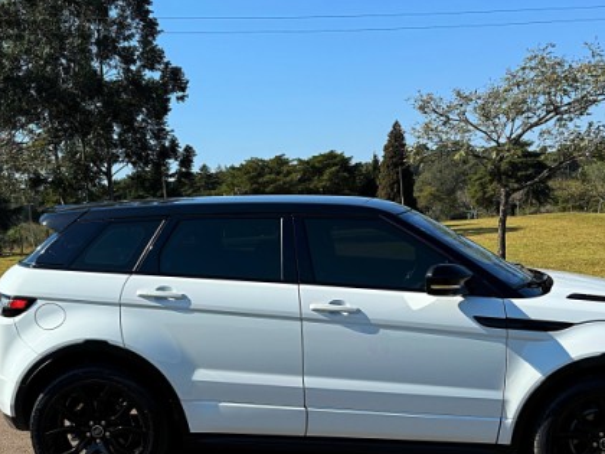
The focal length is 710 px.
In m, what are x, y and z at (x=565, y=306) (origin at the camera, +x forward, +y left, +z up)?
(3.85, -1.46, -0.44)

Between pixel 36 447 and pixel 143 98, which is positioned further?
pixel 143 98

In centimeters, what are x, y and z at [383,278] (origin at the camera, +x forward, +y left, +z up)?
(406, -47, -30)

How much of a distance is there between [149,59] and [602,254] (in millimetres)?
30379

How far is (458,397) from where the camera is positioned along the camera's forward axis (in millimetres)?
3852

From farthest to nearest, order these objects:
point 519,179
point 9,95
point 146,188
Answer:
point 146,188 → point 9,95 → point 519,179

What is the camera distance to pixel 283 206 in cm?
439

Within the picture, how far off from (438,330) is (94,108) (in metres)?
36.0

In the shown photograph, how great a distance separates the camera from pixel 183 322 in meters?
4.15

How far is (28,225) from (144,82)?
39.2ft

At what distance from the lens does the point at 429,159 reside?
15171 mm

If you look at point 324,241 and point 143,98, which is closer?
point 324,241

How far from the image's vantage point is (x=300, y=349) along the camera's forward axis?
4017mm

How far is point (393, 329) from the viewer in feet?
12.8

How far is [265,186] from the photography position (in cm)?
7404

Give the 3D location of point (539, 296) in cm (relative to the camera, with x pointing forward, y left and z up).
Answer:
(399, -136, -40)

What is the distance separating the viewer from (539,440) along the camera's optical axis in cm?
377

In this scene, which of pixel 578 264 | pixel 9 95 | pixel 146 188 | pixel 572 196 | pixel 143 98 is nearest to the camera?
pixel 578 264

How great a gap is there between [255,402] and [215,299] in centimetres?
65

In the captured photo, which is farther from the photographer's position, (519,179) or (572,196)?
(572,196)

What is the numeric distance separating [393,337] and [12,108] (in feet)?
107

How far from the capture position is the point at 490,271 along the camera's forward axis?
4.03m

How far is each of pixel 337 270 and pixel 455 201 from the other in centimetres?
7030
